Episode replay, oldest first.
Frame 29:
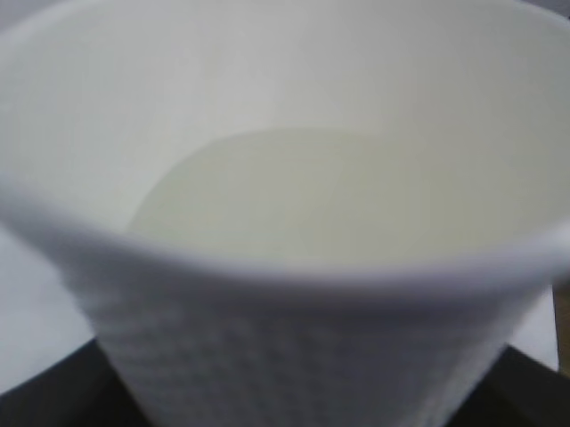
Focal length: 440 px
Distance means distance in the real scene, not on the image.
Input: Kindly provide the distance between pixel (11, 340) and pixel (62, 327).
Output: 31 mm
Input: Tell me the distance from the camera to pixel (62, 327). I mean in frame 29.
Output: 304 mm
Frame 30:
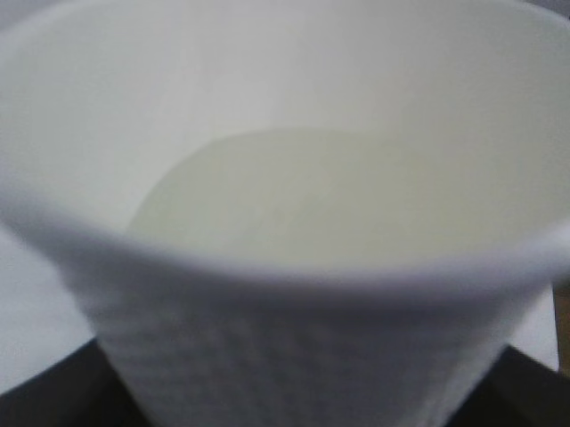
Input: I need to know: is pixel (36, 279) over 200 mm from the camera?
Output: yep
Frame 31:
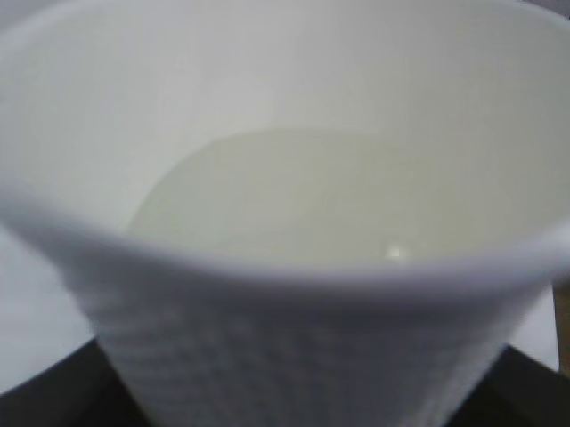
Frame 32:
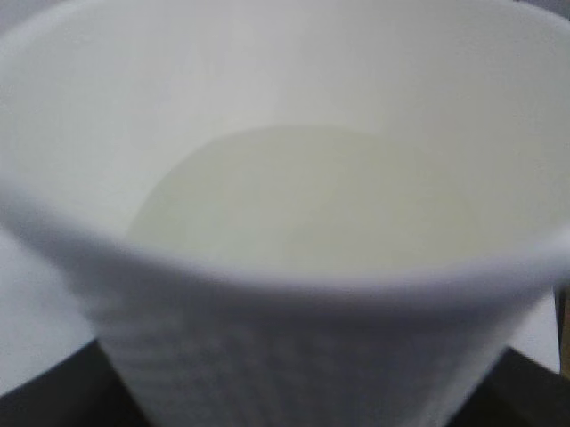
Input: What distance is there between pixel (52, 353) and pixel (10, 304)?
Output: 57 mm
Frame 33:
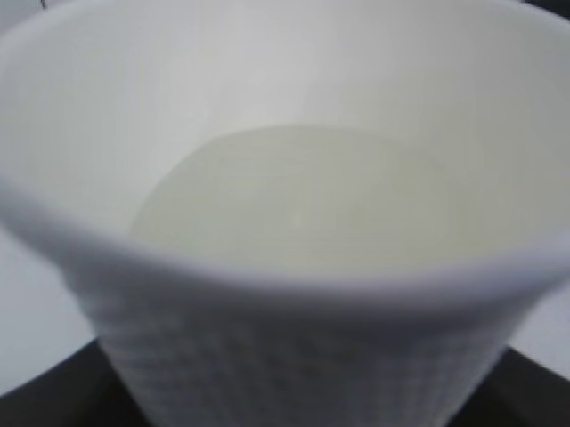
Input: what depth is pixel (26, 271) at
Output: 330 mm
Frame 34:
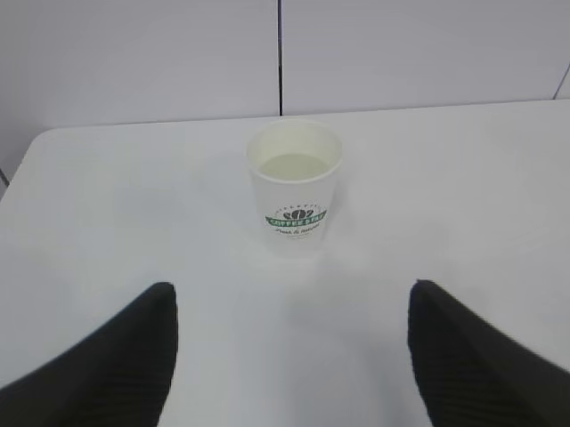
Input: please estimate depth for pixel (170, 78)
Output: 526 mm
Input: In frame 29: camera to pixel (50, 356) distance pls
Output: 285 mm
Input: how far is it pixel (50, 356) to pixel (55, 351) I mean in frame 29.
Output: 4 mm
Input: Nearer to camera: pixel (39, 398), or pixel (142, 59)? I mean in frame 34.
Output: pixel (39, 398)
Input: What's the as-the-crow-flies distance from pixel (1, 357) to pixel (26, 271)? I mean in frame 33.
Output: 78 mm
